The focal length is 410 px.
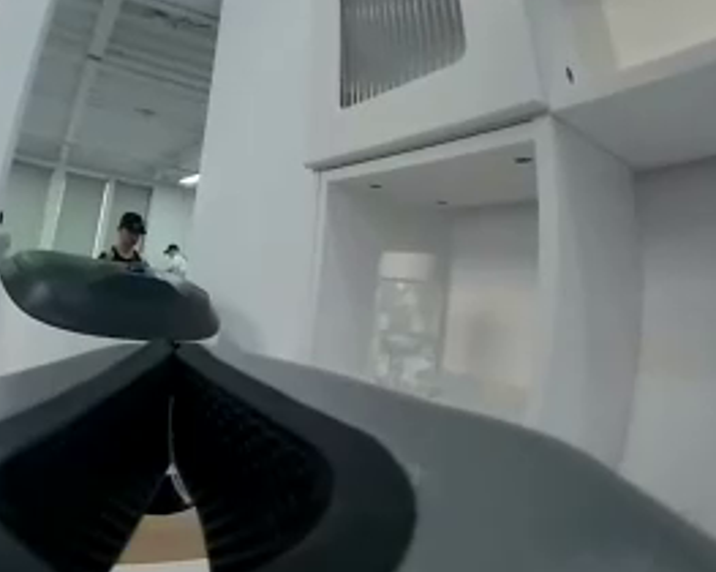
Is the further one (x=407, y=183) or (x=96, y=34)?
(x=96, y=34)

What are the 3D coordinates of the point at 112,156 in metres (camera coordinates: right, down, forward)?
(-2.811, -1.428, 4.069)

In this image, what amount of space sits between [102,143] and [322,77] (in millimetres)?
4689

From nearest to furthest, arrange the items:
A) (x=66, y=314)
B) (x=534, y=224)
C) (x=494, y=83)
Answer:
(x=494, y=83) < (x=534, y=224) < (x=66, y=314)

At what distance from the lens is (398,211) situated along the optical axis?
57.3 cm

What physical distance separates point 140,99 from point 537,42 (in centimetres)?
362.4

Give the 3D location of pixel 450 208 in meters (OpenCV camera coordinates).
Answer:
(0.136, -0.107, 0.629)

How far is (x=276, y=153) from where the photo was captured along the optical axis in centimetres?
104.0

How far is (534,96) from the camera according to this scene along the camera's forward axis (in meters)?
0.293

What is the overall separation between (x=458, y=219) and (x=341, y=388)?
1.890 feet

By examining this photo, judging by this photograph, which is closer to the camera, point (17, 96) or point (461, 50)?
point (461, 50)

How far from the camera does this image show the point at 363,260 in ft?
1.762

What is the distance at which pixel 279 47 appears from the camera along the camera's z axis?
1.053 meters

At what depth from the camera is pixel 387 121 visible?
40.2 centimetres

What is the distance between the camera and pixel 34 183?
377.2 cm

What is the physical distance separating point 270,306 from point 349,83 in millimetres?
666

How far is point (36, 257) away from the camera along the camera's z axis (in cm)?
73.0

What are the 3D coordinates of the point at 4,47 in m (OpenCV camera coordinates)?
(-1.187, -0.785, 0.886)

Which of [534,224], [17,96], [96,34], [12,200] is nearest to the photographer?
[534,224]

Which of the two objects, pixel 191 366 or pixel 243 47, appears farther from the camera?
pixel 243 47

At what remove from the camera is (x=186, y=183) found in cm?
487.3

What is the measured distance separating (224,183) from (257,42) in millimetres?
495

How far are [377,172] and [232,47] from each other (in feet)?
4.069
